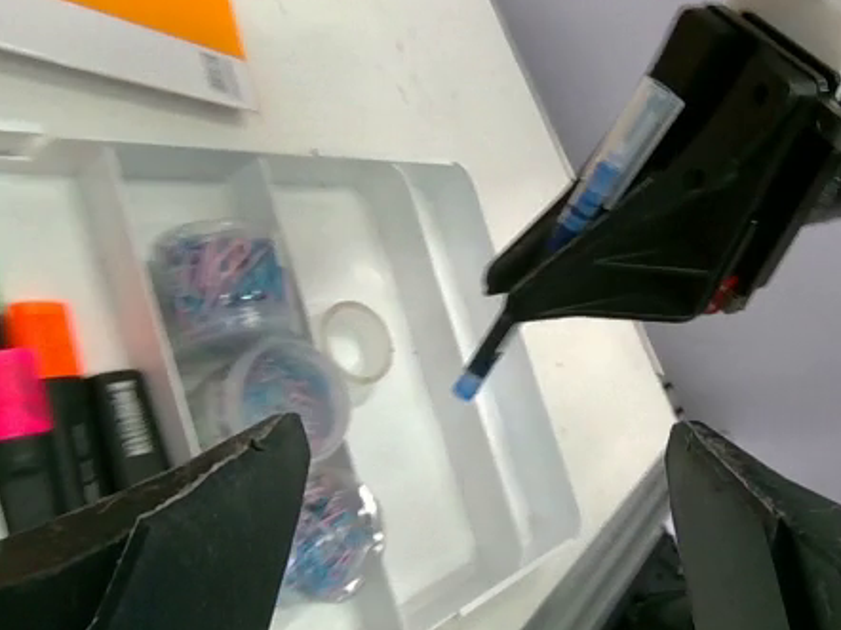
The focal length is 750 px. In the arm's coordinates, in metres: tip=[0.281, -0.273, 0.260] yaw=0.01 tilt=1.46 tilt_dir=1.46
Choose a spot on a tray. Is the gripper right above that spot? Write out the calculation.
Tray: at (469, 482)
Spot straight below the gripper: (26, 591)
Error right in the picture ~ 0.225 m
Error up in the picture ~ 0.105 m
Picture right, in the arm's axes = (cos(yaw), sin(yaw)) = (cos(0.01), sin(0.01)) = (1.000, 0.010)
Picture up, in the arm's axes = (-sin(yaw), cos(yaw)) = (-0.010, 1.000)
Move = error right * picture right + error up * picture up = 0.225 * (1.000, 0.010) + 0.105 * (-0.010, 1.000) = (0.224, 0.107) m
Goal = tip + move = (0.281, -0.273) + (0.224, 0.107) = (0.505, -0.166) m
Length of the move = sqrt(0.224**2 + 0.107**2) = 0.248 m
Lined up (within 0.02 m)? 0.248 >= 0.02, so no
